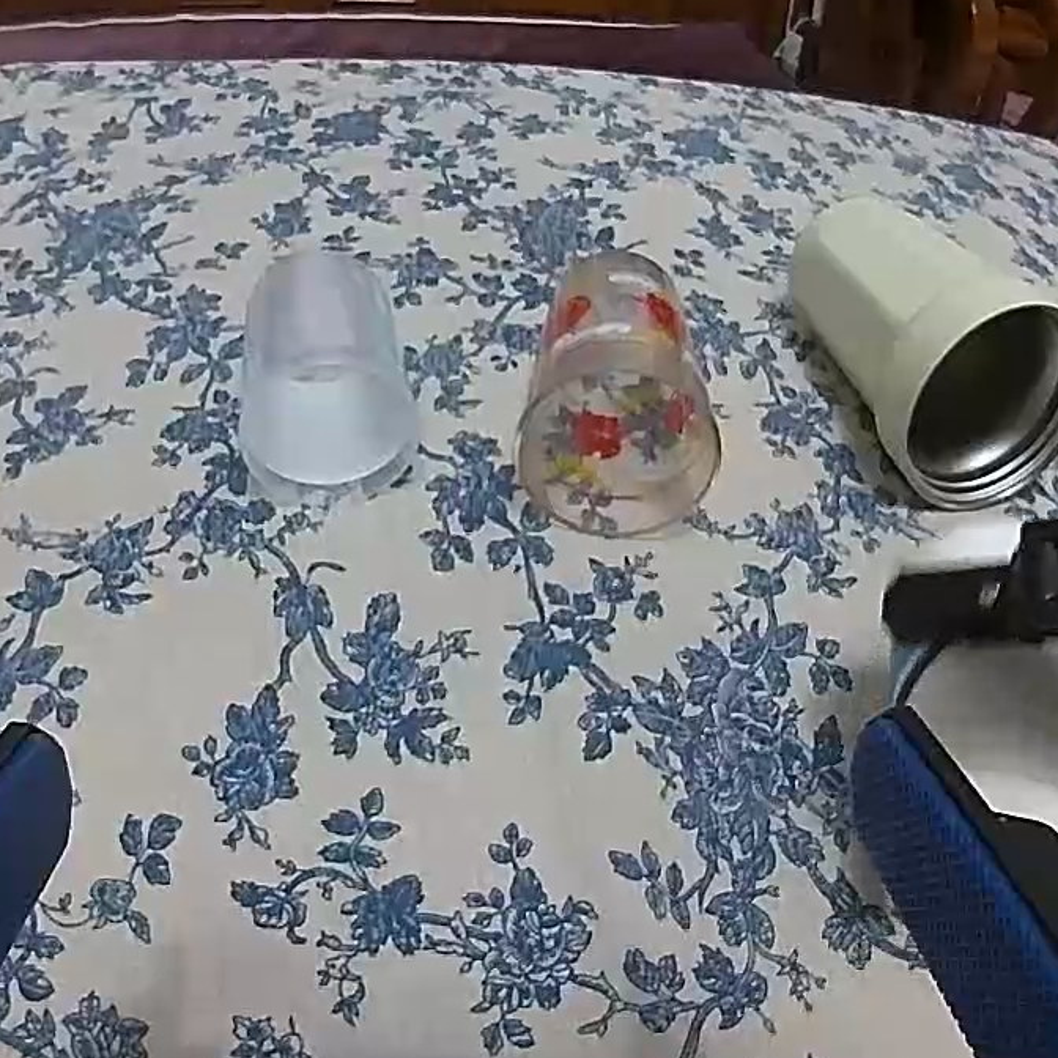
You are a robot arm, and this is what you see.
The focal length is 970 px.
<question>The frosted plastic cup at column 321, row 388, length end to end, in cm? Reply in plain English.</question>
<answer>The overall length of the frosted plastic cup at column 321, row 388 works out to 8.7 centimetres.</answer>
<question>The frosted plastic cup at column 321, row 388 — depth, in cm? Reply in plain English.</question>
<answer>The frosted plastic cup at column 321, row 388 has a depth from the camera of 30.9 centimetres.</answer>
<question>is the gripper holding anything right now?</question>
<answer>no, it's empty</answer>
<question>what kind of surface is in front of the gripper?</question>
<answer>it's a pale cloth printed with blue flowers and leaves.</answer>
<question>Which is nearer in depth, the flowered tablecloth at column 310, row 721 or the cream steel-lined tumbler at column 940, row 348? Reply in plain English.</question>
<answer>Of the two, the flowered tablecloth at column 310, row 721 and the cream steel-lined tumbler at column 940, row 348, the one nearest the camera is the flowered tablecloth.</answer>
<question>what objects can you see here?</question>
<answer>a frosted cup, a clear cup with red designs, a cream tumbler and blue gripper fingers</answer>
<question>Measured side to side, is the frosted plastic cup at column 321, row 388 larger than 11 centimetres?</question>
<answer>nope</answer>
